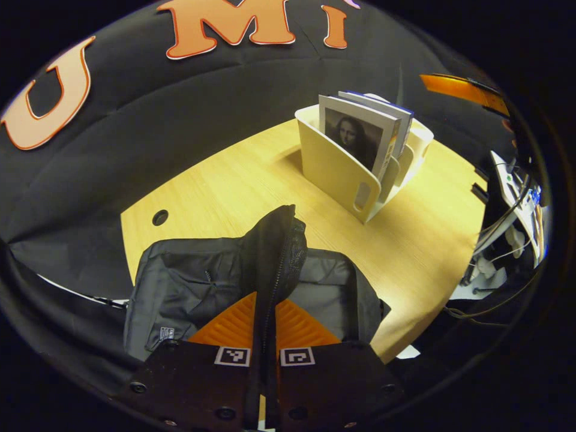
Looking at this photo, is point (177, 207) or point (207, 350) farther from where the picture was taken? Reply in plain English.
Point (177, 207) is farther.
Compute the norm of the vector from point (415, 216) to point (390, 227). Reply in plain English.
~9.3 centimetres
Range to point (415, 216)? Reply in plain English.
Around 41.2 centimetres.
